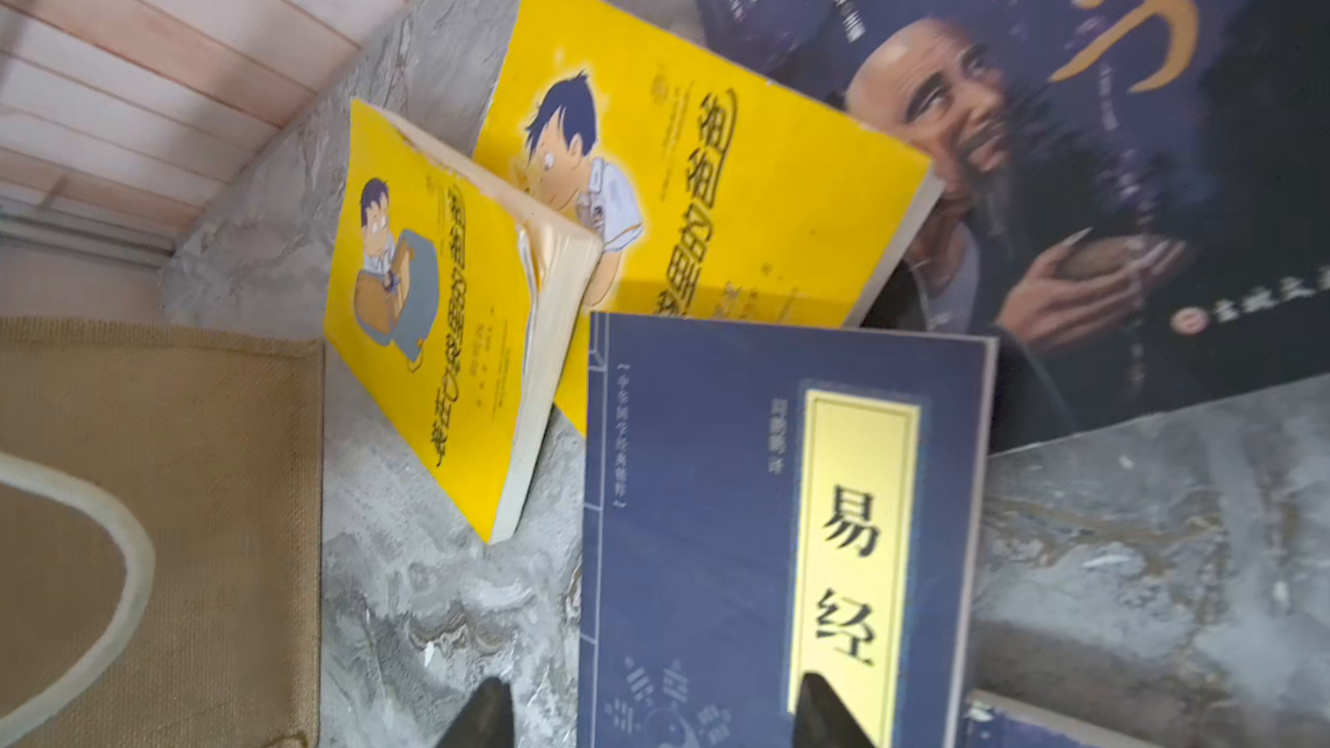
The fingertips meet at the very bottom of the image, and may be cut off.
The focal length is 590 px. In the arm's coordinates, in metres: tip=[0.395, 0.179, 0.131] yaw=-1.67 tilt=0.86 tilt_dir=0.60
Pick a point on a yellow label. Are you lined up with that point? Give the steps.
Yellow label: at (854, 567)
Spot straight below the gripper: (850, 612)
Offset right in the image ≈ 0.002 m
Offset up in the image ≈ 0.011 m
Image right, in the arm's axes = (cos(yaw), sin(yaw)) = (cos(-1.67), sin(-1.67)) = (-0.099, -0.995)
Image up, in the arm's axes = (-sin(yaw), cos(yaw)) = (0.995, -0.099)
Move = offset right × image right + offset up × image up = 0.002 × (-0.099, -0.995) + 0.011 × (0.995, -0.099) = (0.011, -0.003) m
New position = tip + move = (0.395, 0.179) + (0.011, -0.003) = (0.406, 0.176) m
Length of the move = √(0.011² + (-0.003)²) = 0.011 m
Lined up (within 0.02 m)? 0.011 < 0.02, so yes
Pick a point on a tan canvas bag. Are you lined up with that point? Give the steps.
Tan canvas bag: at (76, 539)
Spot straight below the gripper: (850, 612)
Offset right in the image ≈ -0.362 m
Offset up in the image ≈ 0.001 m
Image right, in the arm's axes = (cos(yaw), sin(yaw)) = (cos(-1.67), sin(-1.67)) = (-0.099, -0.995)
Image up, in the arm's axes = (-sin(yaw), cos(yaw)) = (0.995, -0.099)
Move = offset right × image right + offset up × image up = -0.362 × (-0.099, -0.995) + 0.001 × (0.995, -0.099) = (0.037, 0.360) m
New position = tip + move = (0.395, 0.179) + (0.037, 0.360) = (0.432, 0.539) m
Length of the move = √(0.037² + 0.360²) = 0.362 m
Lined up (within 0.02 m)? 0.362 ≥ 0.02, so no
